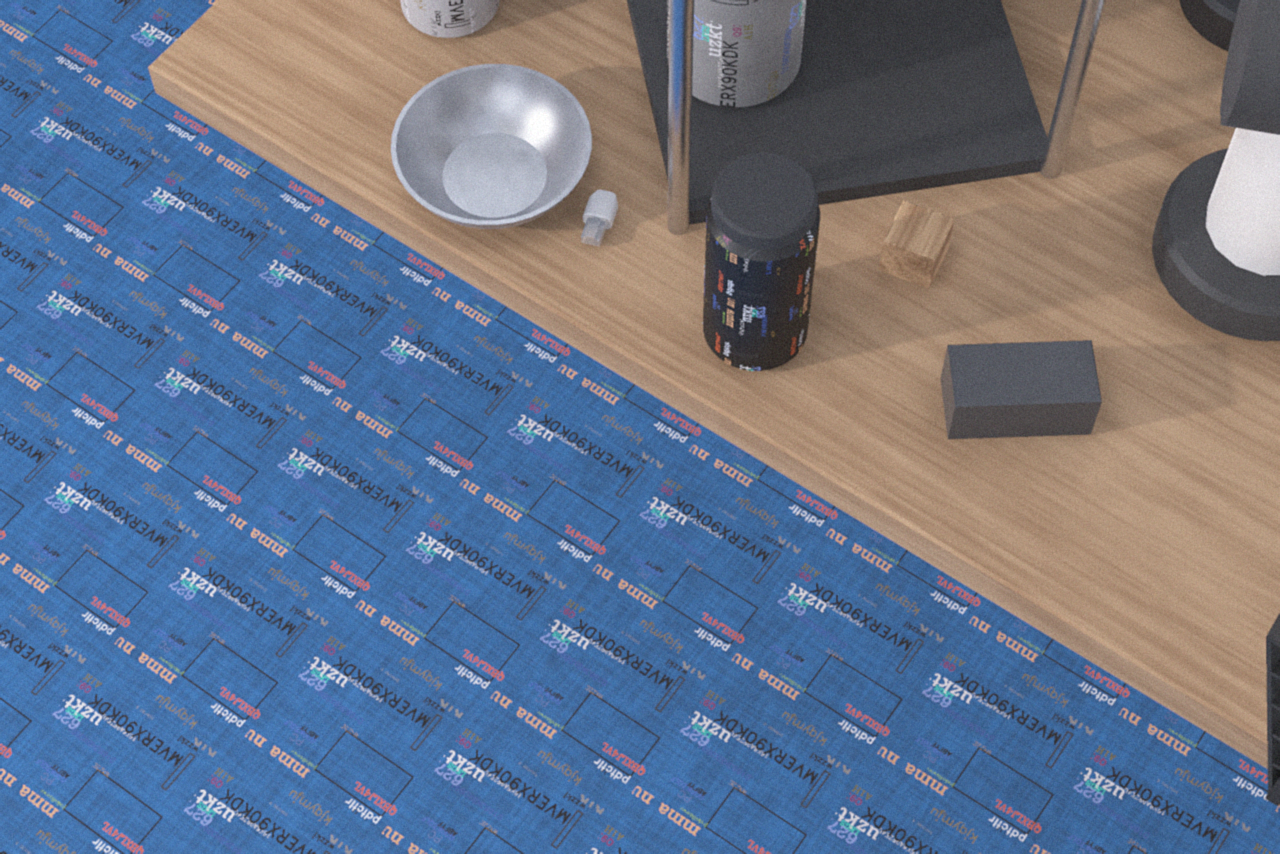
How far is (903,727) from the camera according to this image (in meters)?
2.105

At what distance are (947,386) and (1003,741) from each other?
88.9cm

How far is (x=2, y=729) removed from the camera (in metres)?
2.108

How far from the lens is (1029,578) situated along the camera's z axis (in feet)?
4.090

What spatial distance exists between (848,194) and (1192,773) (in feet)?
3.060

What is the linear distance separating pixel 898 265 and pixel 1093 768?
896mm

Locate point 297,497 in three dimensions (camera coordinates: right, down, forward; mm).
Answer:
(-342, 70, 2231)

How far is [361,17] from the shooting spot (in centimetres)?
145.1

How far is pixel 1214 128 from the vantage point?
1.403 m

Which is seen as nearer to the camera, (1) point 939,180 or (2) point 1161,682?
(2) point 1161,682

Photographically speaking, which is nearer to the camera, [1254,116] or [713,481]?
[1254,116]

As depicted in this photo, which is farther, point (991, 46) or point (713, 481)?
point (713, 481)

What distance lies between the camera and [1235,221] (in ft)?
4.212

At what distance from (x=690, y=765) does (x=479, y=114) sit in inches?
34.34

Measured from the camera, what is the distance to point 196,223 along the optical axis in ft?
7.868

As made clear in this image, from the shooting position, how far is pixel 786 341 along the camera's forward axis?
128.9cm

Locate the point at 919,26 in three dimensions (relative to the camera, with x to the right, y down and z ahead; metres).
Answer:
(0.179, -0.256, 1.427)

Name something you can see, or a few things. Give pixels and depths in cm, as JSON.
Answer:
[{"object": "block", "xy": [1020, 389], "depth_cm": 126.2}]
